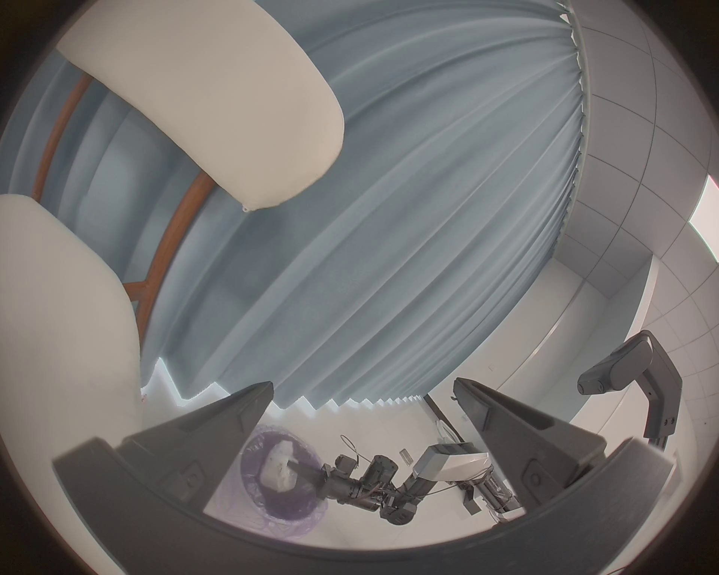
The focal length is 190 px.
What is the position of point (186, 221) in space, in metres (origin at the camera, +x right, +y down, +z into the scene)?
(-0.216, -0.082, 0.185)

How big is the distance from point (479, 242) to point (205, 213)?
0.85 m

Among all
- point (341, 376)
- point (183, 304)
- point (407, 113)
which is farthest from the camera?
point (341, 376)

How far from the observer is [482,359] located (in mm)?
2113

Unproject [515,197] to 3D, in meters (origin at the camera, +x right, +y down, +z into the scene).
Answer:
(0.676, -0.390, 0.650)

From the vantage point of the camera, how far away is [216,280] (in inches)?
13.72

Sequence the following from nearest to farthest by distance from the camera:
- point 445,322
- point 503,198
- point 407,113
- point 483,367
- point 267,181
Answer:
point 267,181 → point 407,113 → point 503,198 → point 445,322 → point 483,367

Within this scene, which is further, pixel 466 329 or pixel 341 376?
pixel 466 329

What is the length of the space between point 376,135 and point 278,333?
1.670ft

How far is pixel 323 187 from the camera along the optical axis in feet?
1.08

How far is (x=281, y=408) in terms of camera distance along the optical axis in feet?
2.16

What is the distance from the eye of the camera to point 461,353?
1.78 metres

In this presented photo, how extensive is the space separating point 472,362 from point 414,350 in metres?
1.76

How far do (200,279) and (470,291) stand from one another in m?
1.07

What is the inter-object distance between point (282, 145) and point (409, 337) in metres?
0.87

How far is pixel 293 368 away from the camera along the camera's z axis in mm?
497

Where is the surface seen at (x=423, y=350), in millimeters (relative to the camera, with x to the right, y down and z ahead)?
(377, 372, 1081)

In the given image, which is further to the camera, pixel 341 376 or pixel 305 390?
pixel 341 376

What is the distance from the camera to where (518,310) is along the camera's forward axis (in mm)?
2084

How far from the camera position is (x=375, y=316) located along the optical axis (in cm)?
60.1

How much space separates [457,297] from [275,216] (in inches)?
32.94

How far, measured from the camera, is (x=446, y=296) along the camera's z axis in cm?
74.3

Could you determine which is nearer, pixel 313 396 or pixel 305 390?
pixel 305 390
